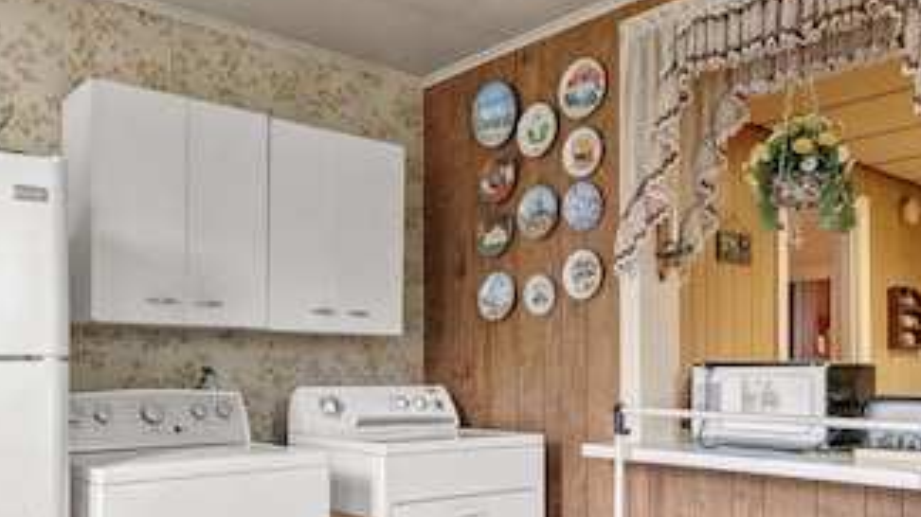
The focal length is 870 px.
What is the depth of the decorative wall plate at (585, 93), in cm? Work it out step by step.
Opposite edges: (582, 57), (582, 120)
Actual size ≈ 24.3 cm
Apparent size = 120 − 57 = 63 px
Distance = focal length × actual size / apparent size = 870 × 24.3 / 63 = 335.6 cm
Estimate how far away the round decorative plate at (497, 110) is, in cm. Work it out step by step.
Opposite edges: (494, 80), (494, 148)
Actual size ≈ 28.5 cm
Apparent size = 148 − 80 = 68 px
Distance = focal length × actual size / apparent size = 870 × 28.5 / 68 = 364.6 cm
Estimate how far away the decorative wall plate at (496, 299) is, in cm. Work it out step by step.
Opposite edges: (496, 269), (496, 322)
Actual size ≈ 22.4 cm
Apparent size = 322 − 269 = 53 px
Distance = focal length × actual size / apparent size = 870 × 22.4 / 53 = 367.7 cm
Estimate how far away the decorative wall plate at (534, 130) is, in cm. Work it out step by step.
Opposite edges: (536, 102), (536, 158)
Actual size ≈ 22.6 cm
Apparent size = 158 − 102 = 56 px
Distance = focal length × actual size / apparent size = 870 × 22.6 / 56 = 351.1 cm
